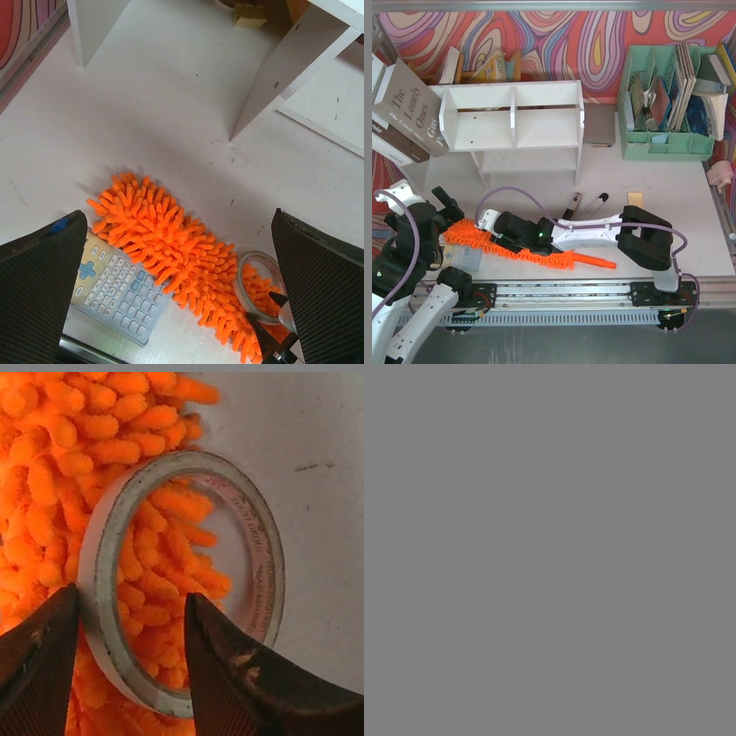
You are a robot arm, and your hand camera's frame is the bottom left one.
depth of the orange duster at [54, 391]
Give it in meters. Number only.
0.142
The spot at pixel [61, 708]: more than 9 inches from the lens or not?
Nope
